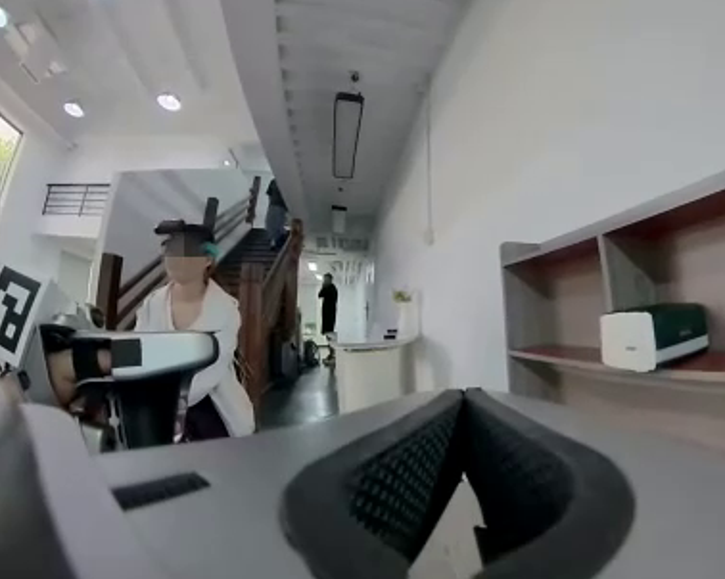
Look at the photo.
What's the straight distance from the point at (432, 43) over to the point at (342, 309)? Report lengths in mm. 4042 millimetres
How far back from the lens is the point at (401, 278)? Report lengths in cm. 248.9 centimetres
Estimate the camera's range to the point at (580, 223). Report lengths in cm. 51.0 centimetres
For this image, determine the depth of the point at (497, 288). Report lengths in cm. 90.2 centimetres
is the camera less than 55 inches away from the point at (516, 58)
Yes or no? yes
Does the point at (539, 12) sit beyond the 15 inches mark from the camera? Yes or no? yes
